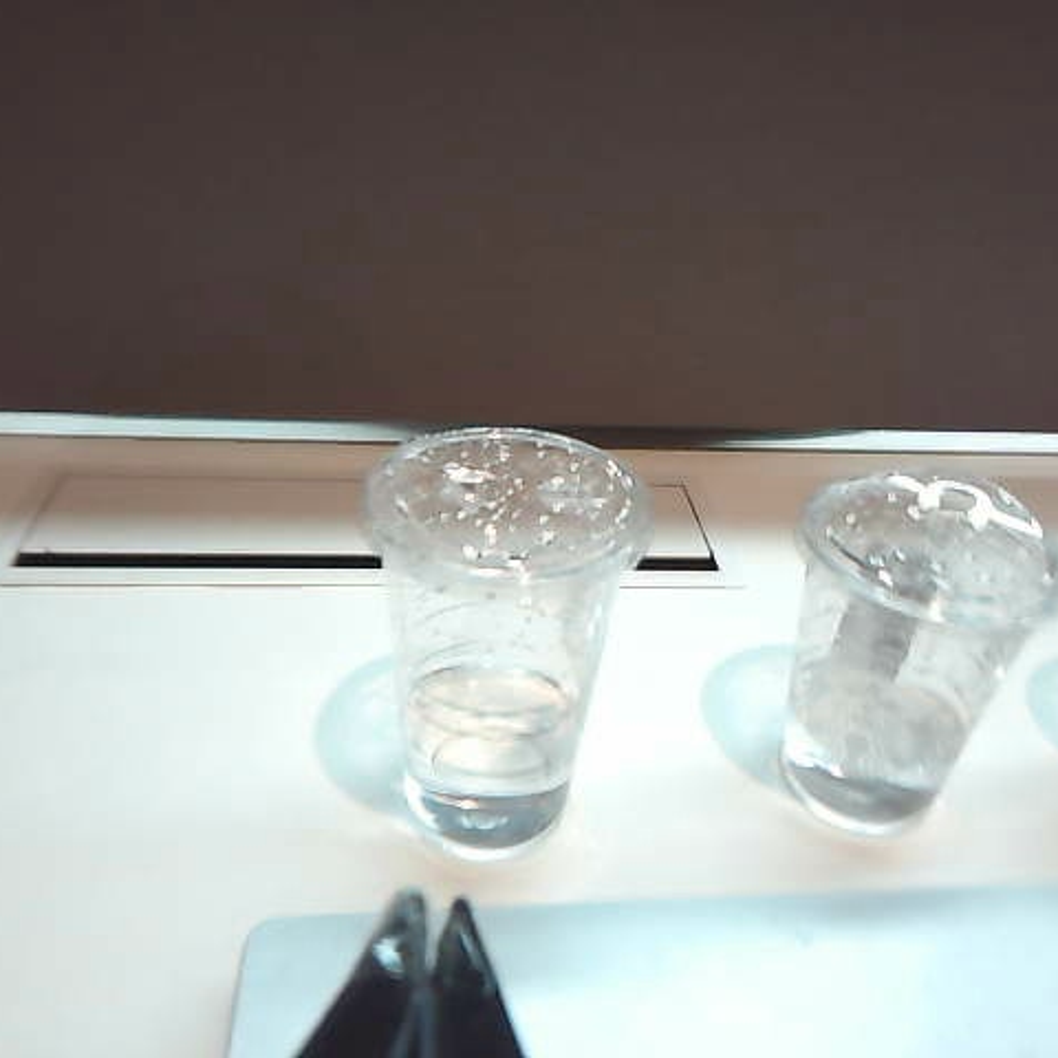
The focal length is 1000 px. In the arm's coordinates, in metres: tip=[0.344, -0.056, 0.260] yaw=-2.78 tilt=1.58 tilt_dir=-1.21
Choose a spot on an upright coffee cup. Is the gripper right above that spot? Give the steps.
Upright coffee cup: at (499, 642)
Going straight down, the gripper lands: below the picture
Error right in the picture ≈ 0.002 m
Error up in the picture ≈ 0.199 m
Picture right, in the arm's axes = (cos(yaw), sin(yaw)) = (cos(-2.78), sin(-2.78)) = (-0.935, -0.354)
Picture up, in the arm's axes = (-sin(yaw), cos(yaw)) = (0.354, -0.935)
Move = error right × picture right + error up × picture up = 0.002 × (-0.935, -0.354) + 0.199 × (0.354, -0.935) = (0.069, -0.187) m
Goal = tip + move = (0.344, -0.056) + (0.069, -0.187) = (0.413, -0.243) m
Distance to move = √(0.069² + (-0.187)²) = 0.199 m
Lined up (within 0.02 m)? 0.199 ≥ 0.02, so no
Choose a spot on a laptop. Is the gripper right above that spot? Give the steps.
Laptop: at (735, 984)
Going straight down, the gripper lands: below the picture
Error right in the picture ≈ 0.084 m
Error up in the picture ≈ 0.153 m
Picture right, in the arm's axes = (cos(yaw), sin(yaw)) = (cos(-2.78), sin(-2.78)) = (-0.935, -0.354)
Picture up, in the arm's axes = (-sin(yaw), cos(yaw)) = (0.354, -0.935)
Move = error right × picture right + error up × picture up = 0.084 × (-0.935, -0.354) + 0.153 × (0.354, -0.935) = (-0.024, -0.173) m
Goal = tip + move = (0.344, -0.056) + (-0.024, -0.173) = (0.320, -0.229) m
Distance to move = √((-0.024)² + (-0.173)²) = 0.175 m
Lined up (within 0.02 m)? 0.175 ≥ 0.02, so no
